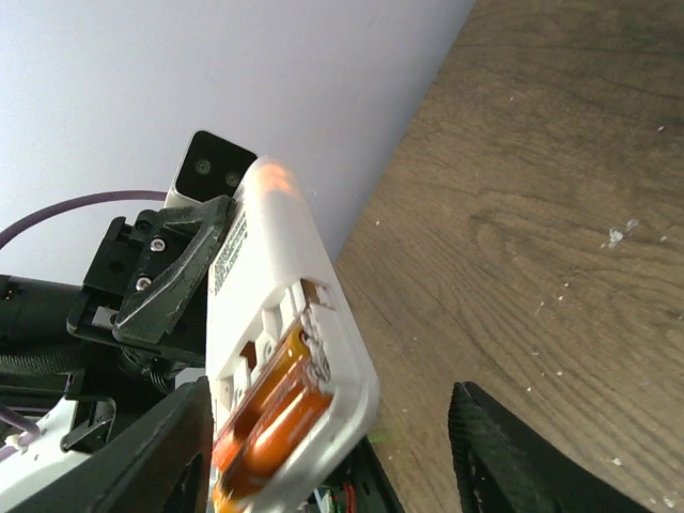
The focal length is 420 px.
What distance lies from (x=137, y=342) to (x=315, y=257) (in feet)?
0.40

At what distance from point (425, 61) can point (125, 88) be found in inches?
16.69

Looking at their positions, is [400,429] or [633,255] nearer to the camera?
[633,255]

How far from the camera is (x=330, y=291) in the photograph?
0.332ft

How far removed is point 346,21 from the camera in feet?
1.86

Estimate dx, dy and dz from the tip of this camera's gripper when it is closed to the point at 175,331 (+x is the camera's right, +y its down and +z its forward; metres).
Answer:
(-0.080, 0.002, 0.103)

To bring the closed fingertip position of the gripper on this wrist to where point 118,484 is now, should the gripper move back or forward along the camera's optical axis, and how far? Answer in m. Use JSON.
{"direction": "back", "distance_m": 0.039}

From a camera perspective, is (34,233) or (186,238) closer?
(186,238)

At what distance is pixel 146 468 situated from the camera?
0.06 m

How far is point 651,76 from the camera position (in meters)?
0.34

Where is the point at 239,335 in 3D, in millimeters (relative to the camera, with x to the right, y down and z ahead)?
(-26, 21, 109)

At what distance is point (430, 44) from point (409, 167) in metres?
0.21

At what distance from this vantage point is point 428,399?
0.43 metres

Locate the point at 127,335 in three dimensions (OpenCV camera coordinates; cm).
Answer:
(-9.4, 3.5, 18.4)

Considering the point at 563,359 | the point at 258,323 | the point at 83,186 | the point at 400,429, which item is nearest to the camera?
the point at 258,323

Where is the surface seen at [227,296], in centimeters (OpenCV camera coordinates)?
(-3.5, 1.2, 13.0)

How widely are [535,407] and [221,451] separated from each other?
12.59 inches

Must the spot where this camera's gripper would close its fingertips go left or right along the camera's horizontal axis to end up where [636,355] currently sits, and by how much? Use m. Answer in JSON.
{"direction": "right", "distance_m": 0.208}

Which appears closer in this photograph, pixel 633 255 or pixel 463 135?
pixel 633 255

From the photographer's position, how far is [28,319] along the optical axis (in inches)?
9.36

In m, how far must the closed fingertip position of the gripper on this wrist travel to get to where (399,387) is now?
0.40

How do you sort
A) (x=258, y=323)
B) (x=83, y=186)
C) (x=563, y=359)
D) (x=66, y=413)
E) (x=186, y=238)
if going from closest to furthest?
1. (x=258, y=323)
2. (x=186, y=238)
3. (x=66, y=413)
4. (x=563, y=359)
5. (x=83, y=186)

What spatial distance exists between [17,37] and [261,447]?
580mm

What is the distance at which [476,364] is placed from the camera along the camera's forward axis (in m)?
0.40

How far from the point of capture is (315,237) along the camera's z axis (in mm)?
122

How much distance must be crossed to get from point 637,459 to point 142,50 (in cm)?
62.7

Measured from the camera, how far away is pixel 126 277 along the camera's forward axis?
0.21 m
